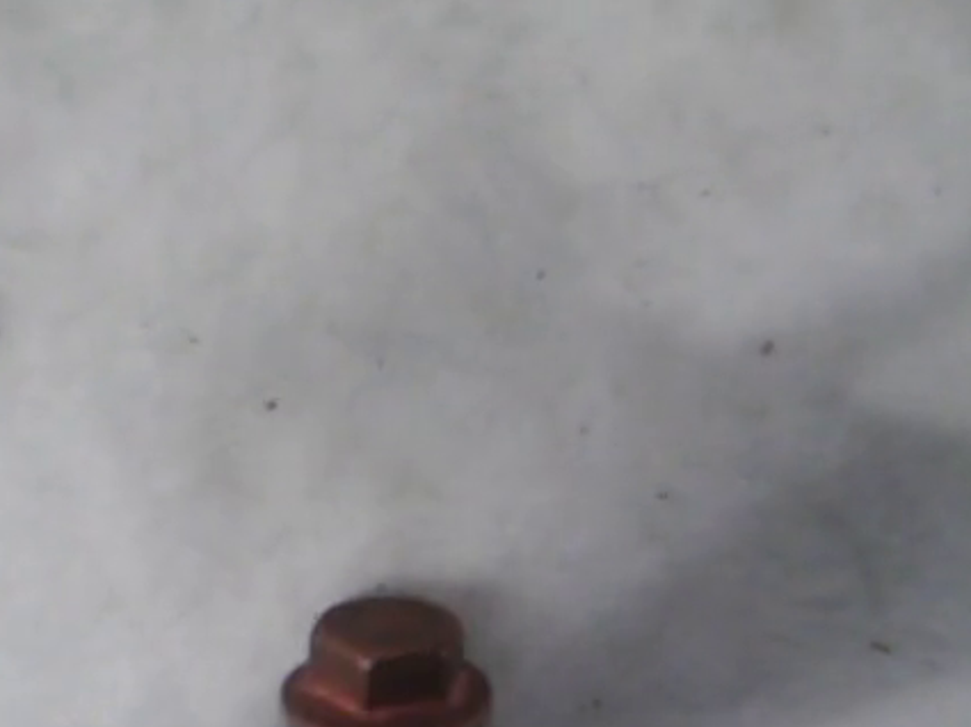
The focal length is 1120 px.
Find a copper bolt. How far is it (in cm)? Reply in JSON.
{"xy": [384, 682], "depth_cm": 10.8}
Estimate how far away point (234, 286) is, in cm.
11.7
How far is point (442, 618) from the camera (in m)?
0.115
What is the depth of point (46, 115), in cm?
11.3
